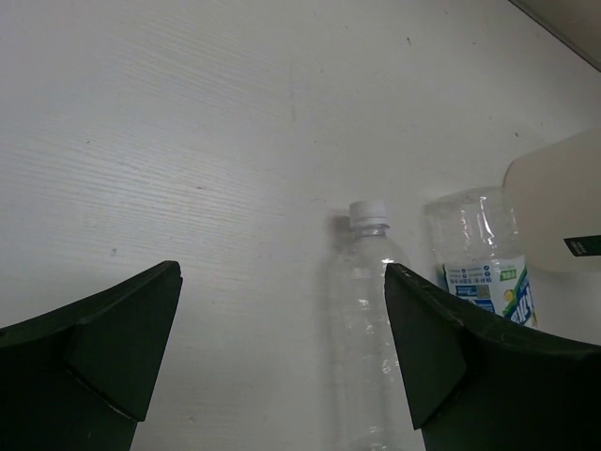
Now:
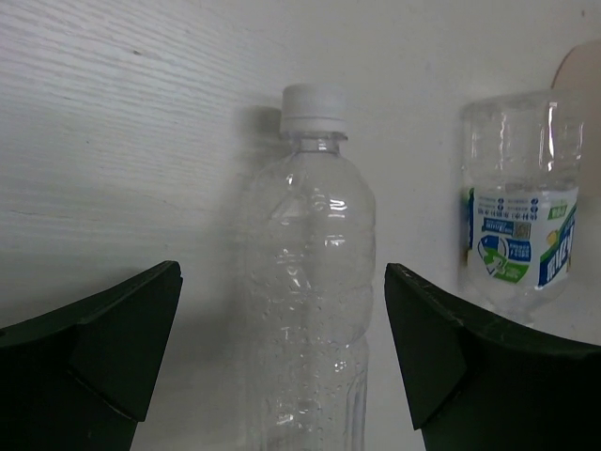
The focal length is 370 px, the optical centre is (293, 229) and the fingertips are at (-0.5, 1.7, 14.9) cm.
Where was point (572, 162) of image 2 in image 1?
[510, 236]
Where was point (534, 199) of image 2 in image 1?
[486, 266]
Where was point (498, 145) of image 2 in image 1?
[454, 229]
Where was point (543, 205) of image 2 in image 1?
[494, 270]
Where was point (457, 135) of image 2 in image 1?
[424, 226]
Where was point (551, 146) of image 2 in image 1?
[487, 226]
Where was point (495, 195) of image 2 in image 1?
[459, 267]
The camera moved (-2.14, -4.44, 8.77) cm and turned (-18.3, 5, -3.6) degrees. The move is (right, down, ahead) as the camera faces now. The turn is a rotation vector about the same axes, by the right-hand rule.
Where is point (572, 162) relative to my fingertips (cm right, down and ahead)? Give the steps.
In image 1: (510, 236)
Lens distortion: small
With the camera's turn undone = (510, 236) rotated by (18.3, -5, 3.6) degrees = (479, 130)
Parallax in x = 479 - 572 = -93 px
Pixels from centre = 479 - 293 = 186 px
Depth = (focal length * move right - pixels from centre * move ahead) / parallax = (370 * (-2.14) - 186 * 8.77) / (-93) = (-791.8 - 1631.22) / (-93) = -2423.02 / (-93) = 26.1 cm
Right of the camera ~ 20.0 cm
Down from the camera ~ -4.8 cm
Offset = (right, down, depth) - fingertips = (20.0, -4.8, 26.1) - (-0.5, 1.7, 14.9) = (20.5, -6.5, 11.2) cm
If I closed now, would that point be between the fingertips? no
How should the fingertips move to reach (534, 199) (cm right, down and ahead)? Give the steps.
In image 1: (486, 266)
Lens distortion: small
With the camera's turn undone = (486, 266) rotated by (18.3, -5, 3.6) degrees = (450, 158)
Parallax in x = 450 - 534 = -84 px
Pixels from centre = 450 - 293 = 157 px
Depth = (focal length * move right - pixels from centre * move ahead) / parallax = (370 * (-2.14) - 157 * 8.77) / (-84) = (-791.8 - 1376.89) / (-84) = -2168.69 / (-84) = 25.8 cm
Right of the camera ~ 17.1 cm
Down from the camera ~ -2.1 cm
Offset = (right, down, depth) - fingertips = (17.1, -2.1, 25.8) - (-0.5, 1.7, 14.9) = (17.6, -3.8, 10.9) cm
If I closed now, would that point be between the fingertips? no
